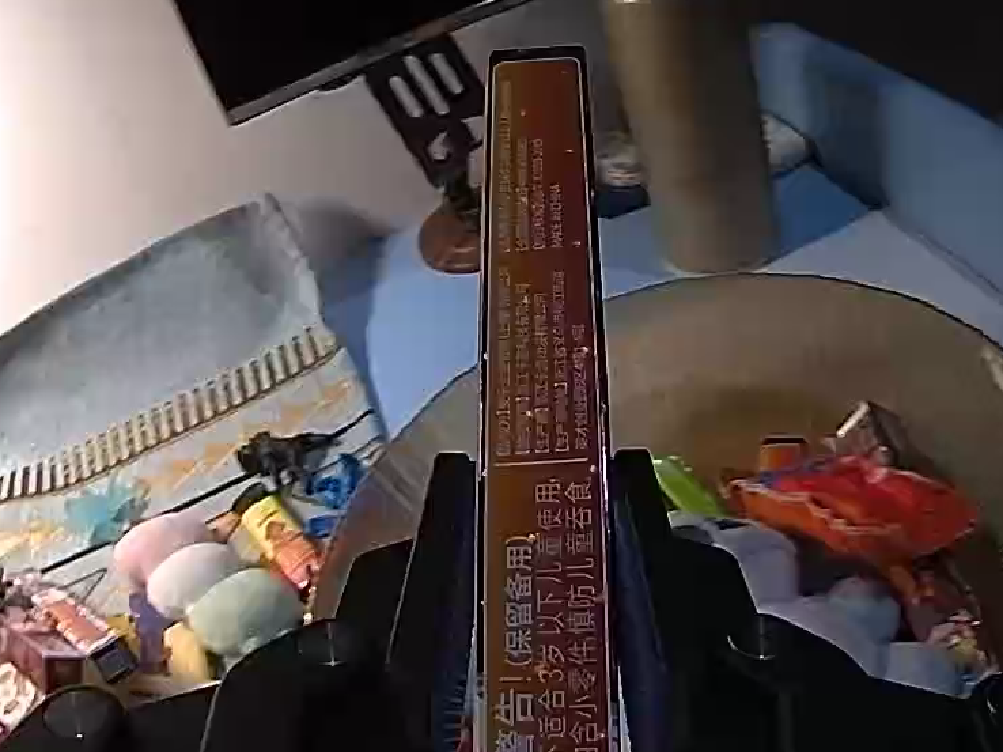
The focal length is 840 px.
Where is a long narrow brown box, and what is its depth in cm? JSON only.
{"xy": [538, 282], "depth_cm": 12.7}
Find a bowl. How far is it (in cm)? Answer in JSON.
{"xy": [998, 377], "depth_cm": 27.0}
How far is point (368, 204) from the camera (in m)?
0.582
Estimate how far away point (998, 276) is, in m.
0.382
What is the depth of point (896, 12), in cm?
64.3
